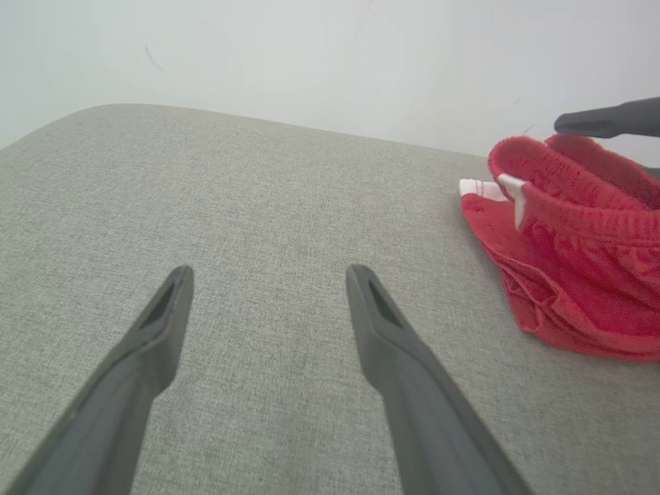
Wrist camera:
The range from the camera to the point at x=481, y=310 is 234 mm.
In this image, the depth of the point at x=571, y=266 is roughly 219 mm.
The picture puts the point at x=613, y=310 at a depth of 211 mm.
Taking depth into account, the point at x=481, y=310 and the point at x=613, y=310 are 61 mm apart.
